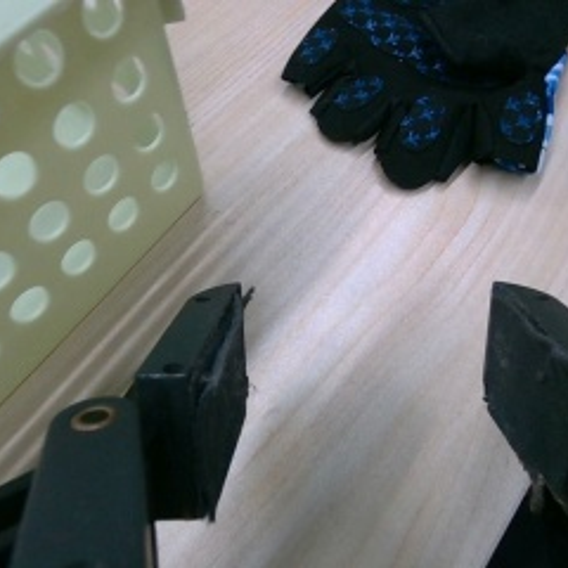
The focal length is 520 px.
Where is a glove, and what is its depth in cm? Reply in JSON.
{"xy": [422, 86], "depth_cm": 16.8}
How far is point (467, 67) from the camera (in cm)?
16.7
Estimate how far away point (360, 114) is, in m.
0.164
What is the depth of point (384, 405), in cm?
12.7
